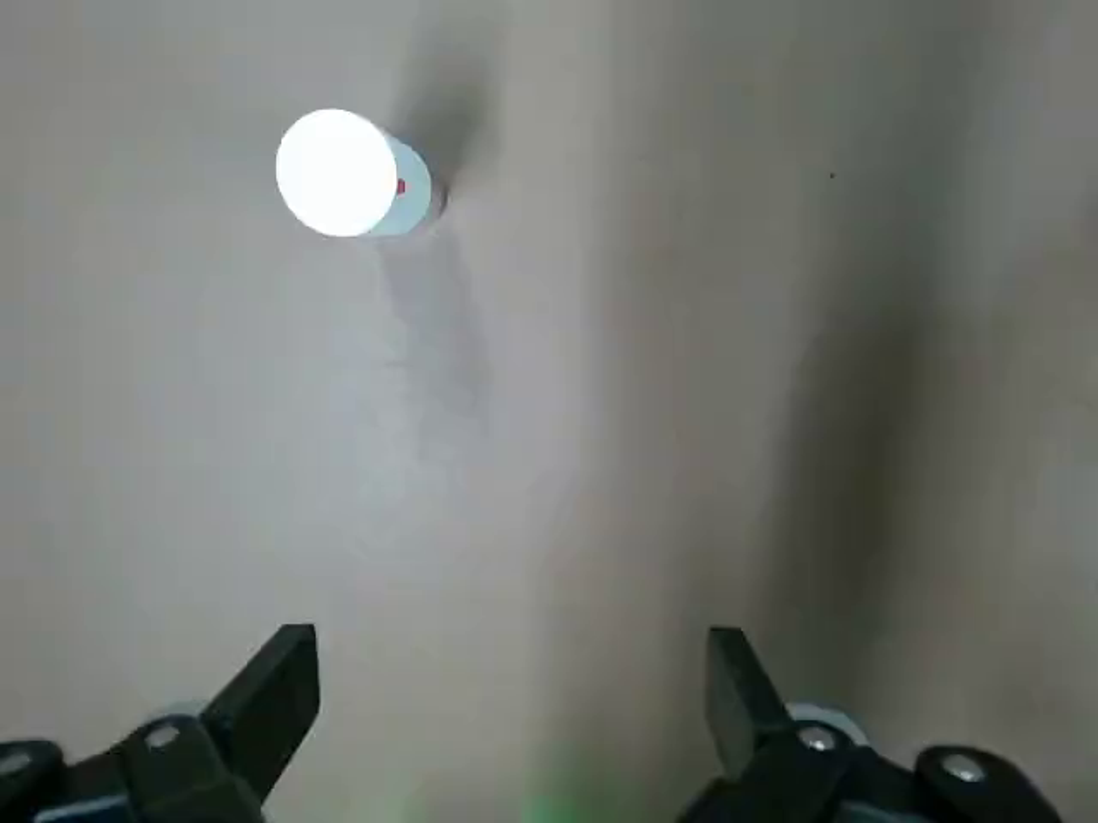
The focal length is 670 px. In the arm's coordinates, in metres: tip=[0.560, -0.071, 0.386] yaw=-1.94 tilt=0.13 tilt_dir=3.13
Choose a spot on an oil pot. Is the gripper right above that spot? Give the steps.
Oil pot: pixel (349, 170)
Spot straight below the gripper: (527, 365)
Error right in the picture ≈ -0.084 m
Error up in the picture ≈ 0.127 m
Picture right, in the arm's axes = (cos(yaw), sin(yaw)) = (cos(-1.94), sin(-1.94)) = (-0.361, -0.933)
Picture up, in the arm's axes = (-sin(yaw), cos(yaw)) = (0.933, -0.361)
Move = error right × picture right + error up × picture up = -0.084 × (-0.361, -0.933) + 0.127 × (0.933, -0.361) = (0.149, 0.033) m
Goal = tip + move = (0.560, -0.071) + (0.149, 0.033) = (0.709, -0.038) m
Distance to move = √(0.149² + 0.033²) = 0.153 m
Lined up (within 0.02 m)? 0.153 ≥ 0.02, so no
